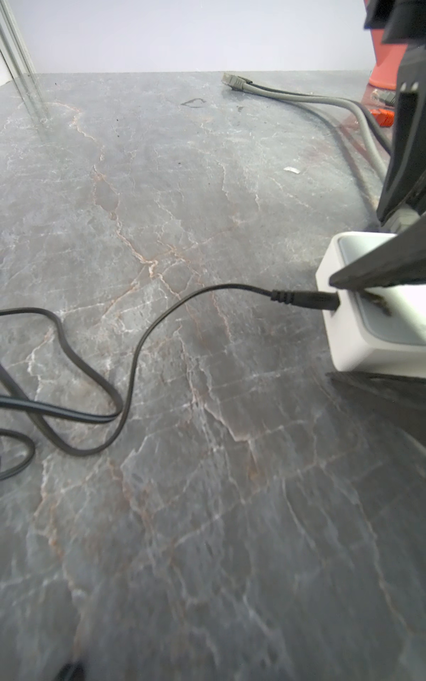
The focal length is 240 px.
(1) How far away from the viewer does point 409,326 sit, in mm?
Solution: ~84 millimetres
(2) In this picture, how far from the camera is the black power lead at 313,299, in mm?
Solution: ~100 millimetres
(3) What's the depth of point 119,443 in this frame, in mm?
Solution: ~86 millimetres
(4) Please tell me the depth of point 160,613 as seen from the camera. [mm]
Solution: ~62 millimetres
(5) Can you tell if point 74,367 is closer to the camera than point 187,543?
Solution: no
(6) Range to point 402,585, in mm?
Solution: ~66 millimetres
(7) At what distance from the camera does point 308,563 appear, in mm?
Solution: ~68 millimetres
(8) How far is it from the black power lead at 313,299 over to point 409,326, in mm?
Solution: ~32 millimetres
